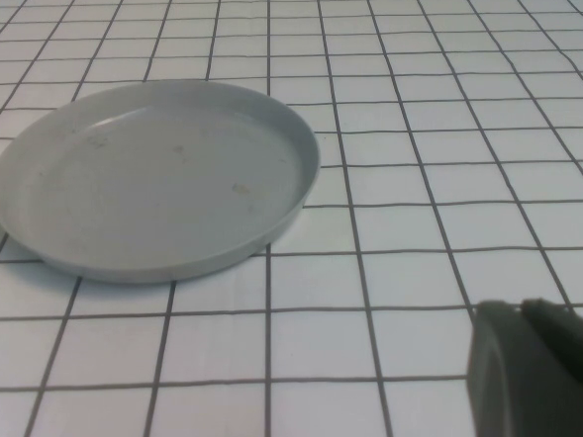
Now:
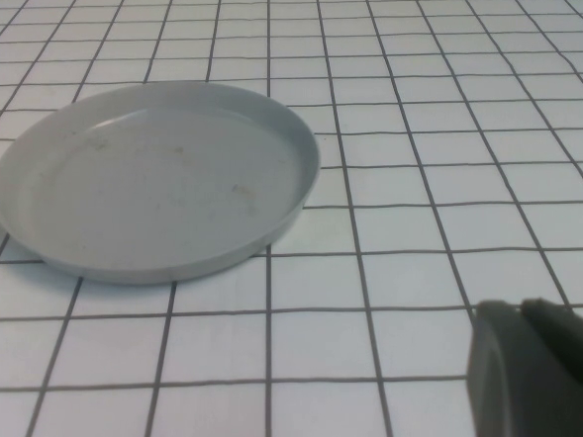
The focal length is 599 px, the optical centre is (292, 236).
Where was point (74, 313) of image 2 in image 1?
[73, 313]
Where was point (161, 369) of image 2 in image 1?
[160, 369]
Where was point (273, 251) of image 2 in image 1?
[273, 250]
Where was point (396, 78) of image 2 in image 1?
[396, 77]
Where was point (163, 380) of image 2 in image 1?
[162, 380]
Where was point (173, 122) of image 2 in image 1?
[173, 120]
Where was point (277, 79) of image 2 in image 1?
[277, 78]
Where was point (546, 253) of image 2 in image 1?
[547, 252]
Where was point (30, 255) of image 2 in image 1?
[28, 254]
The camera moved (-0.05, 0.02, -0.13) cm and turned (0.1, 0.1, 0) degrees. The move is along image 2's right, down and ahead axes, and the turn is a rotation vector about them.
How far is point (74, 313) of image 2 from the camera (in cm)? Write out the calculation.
Match in image 1: (73, 313)
Lens distortion: small
Corrected for the turn = (73, 313) rotated by (-0.1, -0.1, 0) degrees = (72, 314)
Shift in x = 72 - 74 = -2 px, too small to triangulate
Depth by eye ≈ 30.2 cm
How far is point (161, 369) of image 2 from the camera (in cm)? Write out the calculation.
Match in image 1: (160, 369)
Lens distortion: small
Corrected for the turn = (160, 369) rotated by (-0.1, -0.1, 0) degrees = (159, 370)
Shift in x = 159 - 161 = -2 px, too small to triangulate
Depth by eye ≈ 27.6 cm
